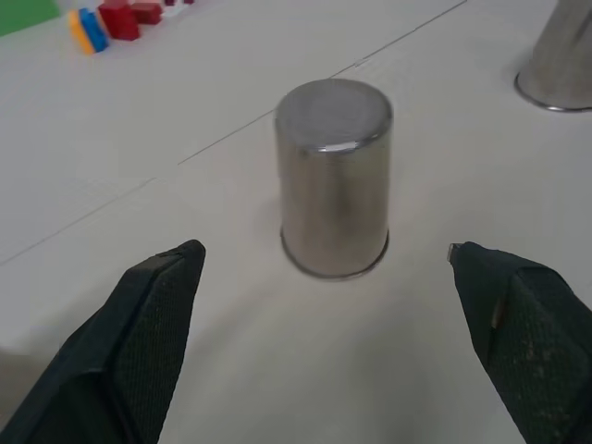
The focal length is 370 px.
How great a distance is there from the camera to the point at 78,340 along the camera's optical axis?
2.41 inches

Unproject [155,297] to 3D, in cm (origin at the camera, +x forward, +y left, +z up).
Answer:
(7.2, 2.8, -1.5)

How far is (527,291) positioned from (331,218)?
93mm

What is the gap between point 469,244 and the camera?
0.094 meters

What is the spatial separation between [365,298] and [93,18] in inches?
14.22

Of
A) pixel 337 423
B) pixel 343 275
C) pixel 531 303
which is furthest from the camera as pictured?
pixel 343 275

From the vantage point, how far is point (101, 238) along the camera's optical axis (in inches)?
8.30

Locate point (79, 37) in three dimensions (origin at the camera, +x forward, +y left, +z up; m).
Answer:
(0.341, 0.205, 0.177)

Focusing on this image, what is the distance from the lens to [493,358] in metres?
0.078

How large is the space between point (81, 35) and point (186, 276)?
36.3 cm

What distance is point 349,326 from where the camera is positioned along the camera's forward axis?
0.533 feet

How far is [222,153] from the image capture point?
245 mm

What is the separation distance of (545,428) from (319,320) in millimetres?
109

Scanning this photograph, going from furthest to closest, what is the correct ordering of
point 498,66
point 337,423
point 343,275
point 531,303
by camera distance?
point 498,66 > point 343,275 > point 337,423 > point 531,303

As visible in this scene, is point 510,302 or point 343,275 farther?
point 343,275

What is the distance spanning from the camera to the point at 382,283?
0.174m

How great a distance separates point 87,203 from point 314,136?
0.554 feet

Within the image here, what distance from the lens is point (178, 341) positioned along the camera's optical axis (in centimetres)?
7.9

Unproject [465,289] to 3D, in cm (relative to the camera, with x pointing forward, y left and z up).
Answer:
(8.9, -4.2, -1.6)

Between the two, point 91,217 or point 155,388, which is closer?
point 155,388

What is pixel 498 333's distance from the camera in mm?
76

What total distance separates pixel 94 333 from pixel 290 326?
114mm

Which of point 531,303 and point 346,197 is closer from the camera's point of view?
point 531,303
